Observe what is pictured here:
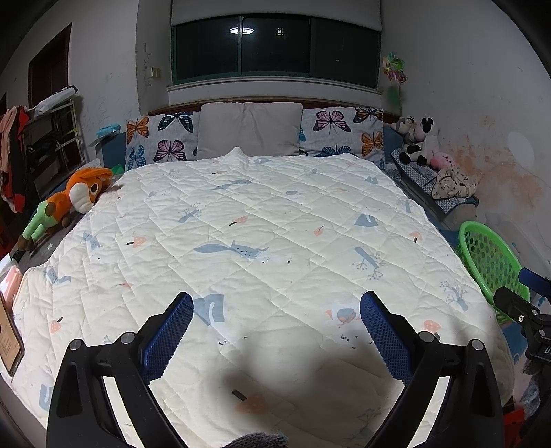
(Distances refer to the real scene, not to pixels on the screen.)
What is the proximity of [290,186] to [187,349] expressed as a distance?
1.169ft

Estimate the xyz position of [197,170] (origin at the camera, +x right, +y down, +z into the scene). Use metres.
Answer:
(-0.201, -0.167, 0.505)

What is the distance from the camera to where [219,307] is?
0.216m

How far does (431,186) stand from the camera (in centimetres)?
92.5

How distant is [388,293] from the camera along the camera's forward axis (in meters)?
0.228

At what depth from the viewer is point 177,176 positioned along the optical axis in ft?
1.572

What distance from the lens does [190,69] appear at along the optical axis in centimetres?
145.2

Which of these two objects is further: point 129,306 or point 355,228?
point 355,228

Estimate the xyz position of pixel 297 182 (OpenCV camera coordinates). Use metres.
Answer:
(0.048, -0.112, 0.447)

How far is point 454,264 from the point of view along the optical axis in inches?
10.11

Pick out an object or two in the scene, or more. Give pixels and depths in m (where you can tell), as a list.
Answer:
- quilt (262, 234): 0.310 m
- green basket (482, 255)

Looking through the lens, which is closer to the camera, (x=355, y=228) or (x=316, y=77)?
(x=355, y=228)

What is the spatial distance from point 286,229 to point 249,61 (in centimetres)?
198.7

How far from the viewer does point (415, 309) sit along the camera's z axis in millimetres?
206

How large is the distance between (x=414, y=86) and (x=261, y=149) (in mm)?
1330

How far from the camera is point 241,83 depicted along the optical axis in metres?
1.509

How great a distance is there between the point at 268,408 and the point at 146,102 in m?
1.814

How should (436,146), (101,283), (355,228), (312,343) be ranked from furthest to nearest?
(436,146) → (355,228) → (101,283) → (312,343)
